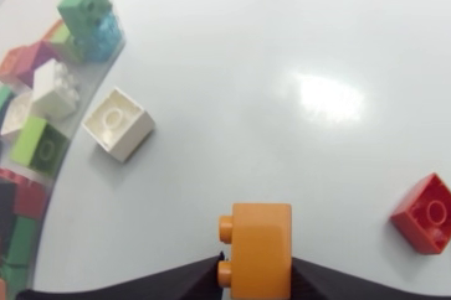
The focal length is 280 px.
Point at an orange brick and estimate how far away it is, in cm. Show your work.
Location: (257, 239)
Edges: (254, 203), (254, 299)
Span in pixels = 299 - 203 = 96 px
True span ≈ 3.3 cm
Depth = focal length × true span / span in pixels = 280 × 3.3 / 96 = 9.6 cm
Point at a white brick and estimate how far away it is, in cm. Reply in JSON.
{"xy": [118, 122], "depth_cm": 14.6}
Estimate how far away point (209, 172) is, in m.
0.157
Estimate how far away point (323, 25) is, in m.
0.184
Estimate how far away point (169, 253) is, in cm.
14.6
